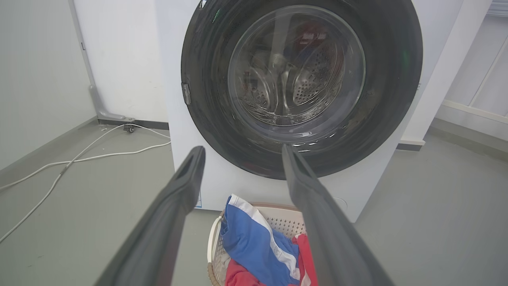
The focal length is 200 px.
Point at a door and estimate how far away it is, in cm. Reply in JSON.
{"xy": [206, 119], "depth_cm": 46.1}
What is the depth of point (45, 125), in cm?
83.6
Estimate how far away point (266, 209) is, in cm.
56.0
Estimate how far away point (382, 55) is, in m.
0.377
